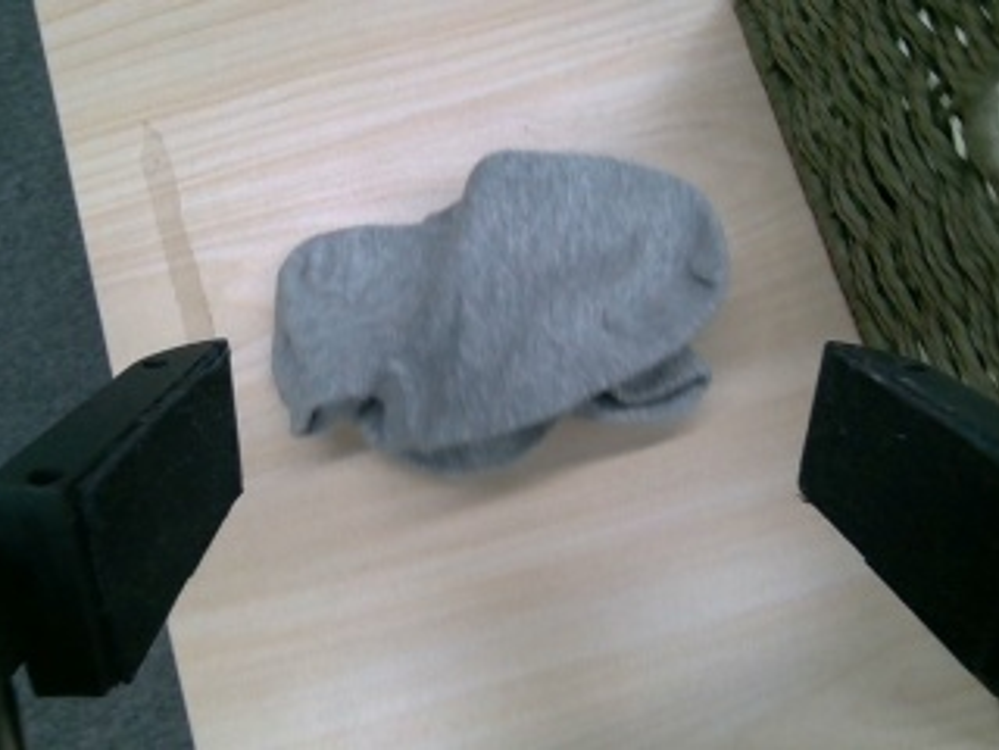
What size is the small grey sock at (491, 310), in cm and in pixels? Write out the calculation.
Physical size ≈ 14.1 cm
Edge pixels: (275, 368), (722, 249)
Size in the image = sqrt((722 - 275)^2 + (368 - 249)^2) = 463 px
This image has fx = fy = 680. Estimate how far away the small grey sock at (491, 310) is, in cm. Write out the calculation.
Distance = focal length * physical size / size in the image = 680 * 14.1 / 463 = 20.7 cm
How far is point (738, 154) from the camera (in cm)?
22.3
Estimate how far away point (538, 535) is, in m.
0.211
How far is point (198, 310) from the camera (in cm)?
22.6
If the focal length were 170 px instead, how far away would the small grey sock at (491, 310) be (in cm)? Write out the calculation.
Distance = focal length * physical size / size in the image = 170 * 14.1 / 463 = 5.2 cm
